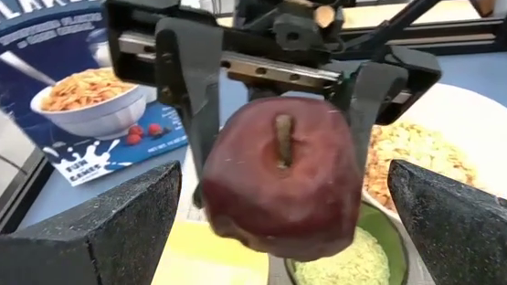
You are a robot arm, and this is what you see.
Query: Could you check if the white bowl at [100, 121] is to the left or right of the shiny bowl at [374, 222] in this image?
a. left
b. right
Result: a.
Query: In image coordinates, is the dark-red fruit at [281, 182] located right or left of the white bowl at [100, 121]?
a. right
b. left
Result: a.
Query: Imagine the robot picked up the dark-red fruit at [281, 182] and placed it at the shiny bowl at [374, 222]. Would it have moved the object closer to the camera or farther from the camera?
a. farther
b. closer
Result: a.
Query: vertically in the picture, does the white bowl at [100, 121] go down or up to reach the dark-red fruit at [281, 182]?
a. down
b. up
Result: a.
